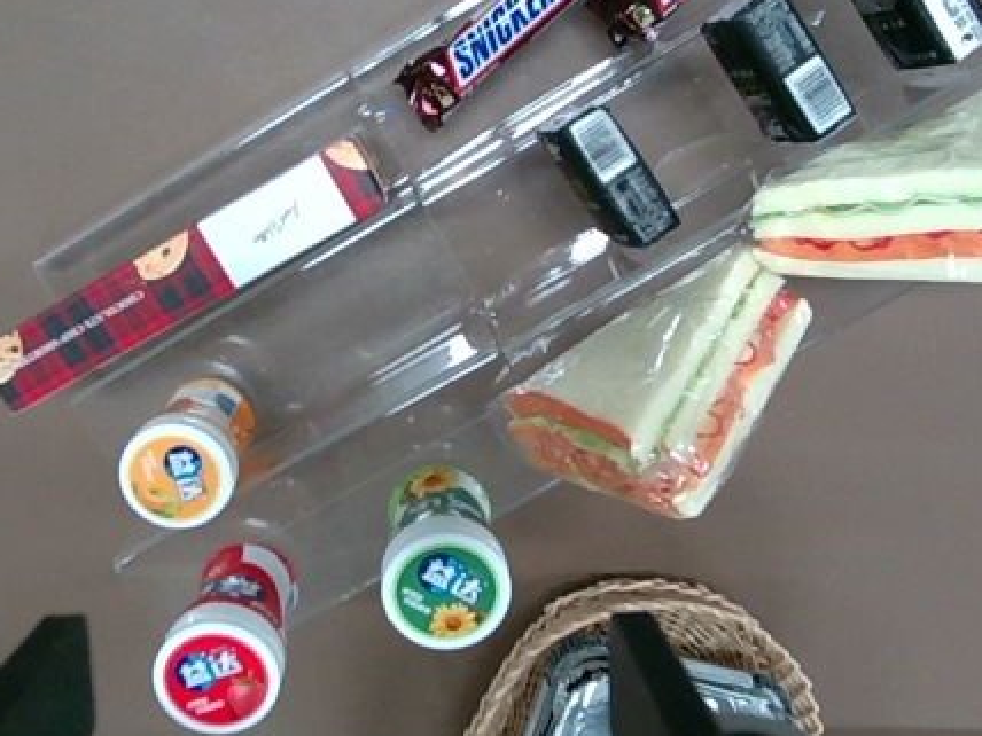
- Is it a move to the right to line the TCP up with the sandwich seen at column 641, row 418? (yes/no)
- yes
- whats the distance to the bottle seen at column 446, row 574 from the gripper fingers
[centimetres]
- My estimate: 22.0 cm.
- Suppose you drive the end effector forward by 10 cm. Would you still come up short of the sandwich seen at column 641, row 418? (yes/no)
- yes
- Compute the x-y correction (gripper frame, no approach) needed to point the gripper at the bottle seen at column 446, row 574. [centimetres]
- You'd move 2.2 cm right and 8.0 cm down.
